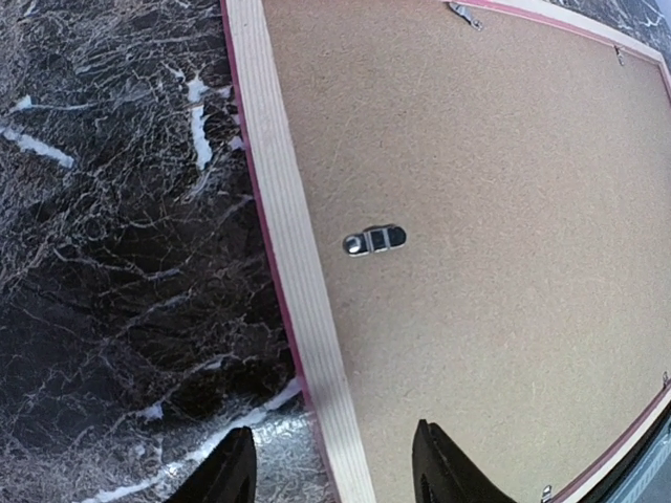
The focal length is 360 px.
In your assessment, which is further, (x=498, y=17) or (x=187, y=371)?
(x=498, y=17)

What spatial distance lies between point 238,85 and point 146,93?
1.49 inches

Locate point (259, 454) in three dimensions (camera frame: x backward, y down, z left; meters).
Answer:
(-0.130, 0.082, 0.027)

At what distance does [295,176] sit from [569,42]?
8.95 inches

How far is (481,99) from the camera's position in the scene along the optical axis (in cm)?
15.5

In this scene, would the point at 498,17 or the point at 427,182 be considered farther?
the point at 498,17

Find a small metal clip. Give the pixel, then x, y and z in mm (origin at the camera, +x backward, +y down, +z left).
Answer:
(374, 240), at (-136, -5, -18)

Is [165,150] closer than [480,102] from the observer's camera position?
Yes

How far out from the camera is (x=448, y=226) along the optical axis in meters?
0.15

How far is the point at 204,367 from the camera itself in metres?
0.13

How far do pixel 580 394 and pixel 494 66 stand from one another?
0.649 feet

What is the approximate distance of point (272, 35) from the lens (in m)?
0.13

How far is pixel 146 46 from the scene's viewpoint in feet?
0.40

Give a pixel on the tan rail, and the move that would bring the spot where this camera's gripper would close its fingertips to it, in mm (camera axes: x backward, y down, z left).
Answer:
[288,241], offset (-35, -58, 16)

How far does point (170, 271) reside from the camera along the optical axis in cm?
12.3

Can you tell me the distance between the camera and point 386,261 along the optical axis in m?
0.14

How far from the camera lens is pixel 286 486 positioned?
0.13m

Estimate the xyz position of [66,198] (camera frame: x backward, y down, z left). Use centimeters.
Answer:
(-11.2, -2.1, 10.0)

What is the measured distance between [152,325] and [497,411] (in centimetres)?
16.0
